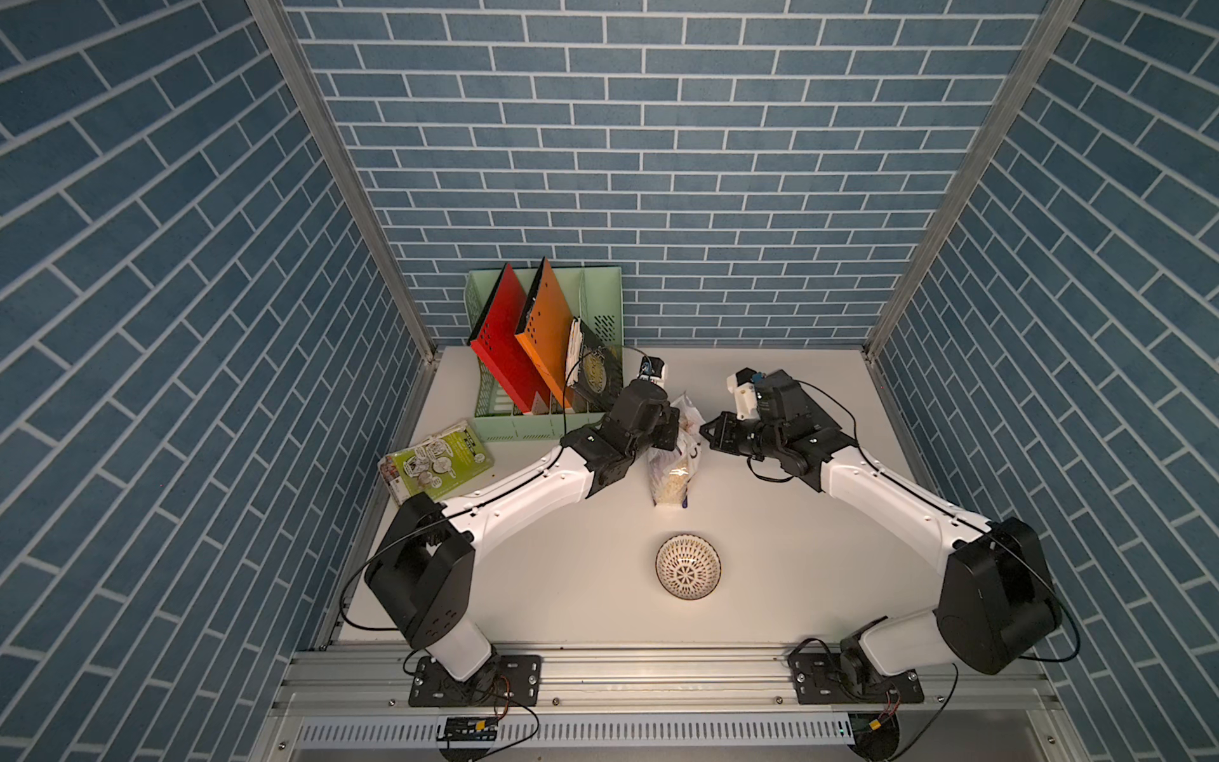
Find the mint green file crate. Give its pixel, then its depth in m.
(592, 295), 1.056 m
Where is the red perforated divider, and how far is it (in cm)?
(492, 334), 86.5 cm
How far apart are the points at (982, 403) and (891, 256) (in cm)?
37.9
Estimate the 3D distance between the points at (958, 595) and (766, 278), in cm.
79.9
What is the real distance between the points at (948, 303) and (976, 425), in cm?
26.7
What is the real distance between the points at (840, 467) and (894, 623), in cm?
22.0
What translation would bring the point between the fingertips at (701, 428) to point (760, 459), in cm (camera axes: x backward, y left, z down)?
11.3, -7.8, 3.9
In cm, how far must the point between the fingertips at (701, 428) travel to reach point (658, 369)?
19.0
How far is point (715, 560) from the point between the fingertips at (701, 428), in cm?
23.4
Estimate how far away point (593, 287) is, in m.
1.042
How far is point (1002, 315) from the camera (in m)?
0.845
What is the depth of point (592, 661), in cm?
78.5
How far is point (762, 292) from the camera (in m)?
1.133
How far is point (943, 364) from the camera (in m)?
0.995
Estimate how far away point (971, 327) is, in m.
0.923
